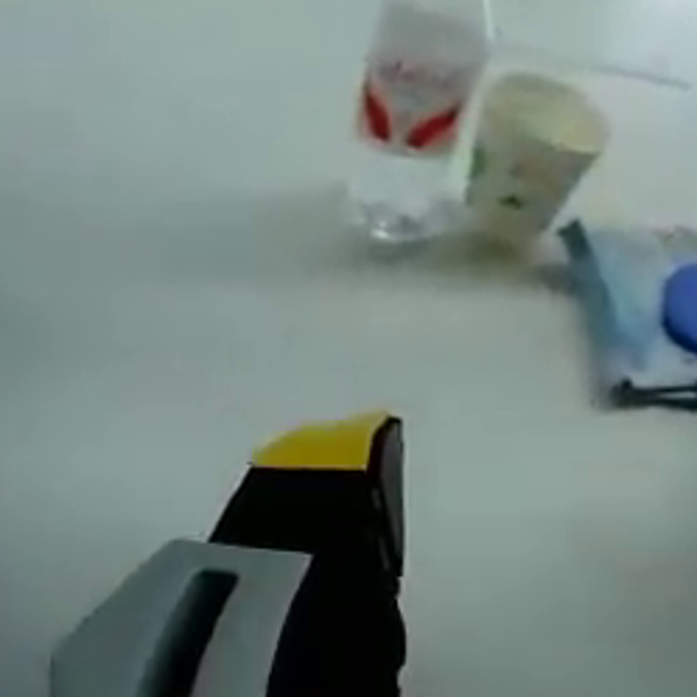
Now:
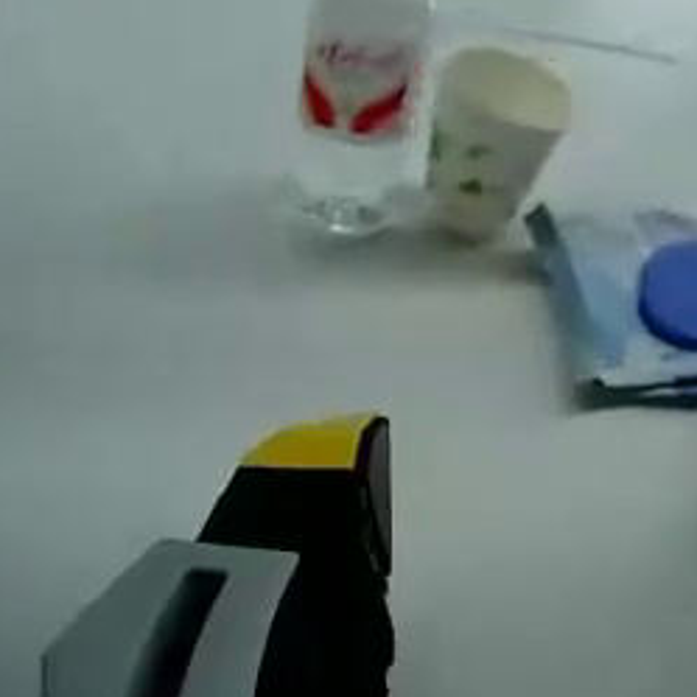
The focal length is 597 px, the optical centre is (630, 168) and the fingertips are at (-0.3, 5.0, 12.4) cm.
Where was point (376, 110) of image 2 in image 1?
[430, 127]
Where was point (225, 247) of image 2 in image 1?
[274, 248]
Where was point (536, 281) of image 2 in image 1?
[569, 290]
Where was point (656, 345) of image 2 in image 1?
[678, 352]
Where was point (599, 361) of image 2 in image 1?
[626, 365]
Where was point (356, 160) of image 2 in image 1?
[406, 172]
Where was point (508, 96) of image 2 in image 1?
[547, 119]
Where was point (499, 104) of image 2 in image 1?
[539, 126]
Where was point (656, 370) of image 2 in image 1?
[679, 374]
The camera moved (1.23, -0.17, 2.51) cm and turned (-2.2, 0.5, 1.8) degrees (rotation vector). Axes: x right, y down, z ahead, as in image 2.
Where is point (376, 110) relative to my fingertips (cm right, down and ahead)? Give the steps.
Match in image 1: (430, 127)
Lens distortion: too large to triangulate
Estimated depth: about 23.1 cm
Right of the camera: about -10.6 cm
Down from the camera: about -2.4 cm
Offset = (right, down, depth) - fingertips = (-10.6, -2.4, 23.1) - (-0.3, 5.0, 12.4) = (-10.3, -7.4, 10.7) cm
Between the fingers? no
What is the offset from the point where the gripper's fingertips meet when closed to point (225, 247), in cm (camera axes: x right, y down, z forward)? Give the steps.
Match in image 1: (274, 248)
Lens distortion: too large to triangulate
Estimated depth: about 22.9 cm
Right of the camera: about -18.9 cm
Down from the camera: about 3.7 cm
Offset = (right, down, depth) - fingertips = (-18.9, 3.7, 22.9) - (-0.3, 5.0, 12.4) = (-18.6, -1.3, 10.5) cm
Between the fingers? no
